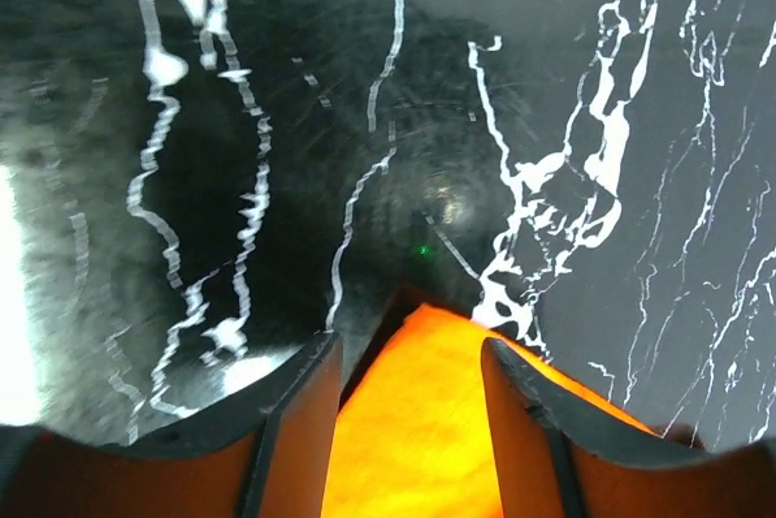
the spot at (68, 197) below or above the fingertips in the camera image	above
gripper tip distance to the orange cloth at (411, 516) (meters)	0.086
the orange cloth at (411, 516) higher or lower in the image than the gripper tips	lower
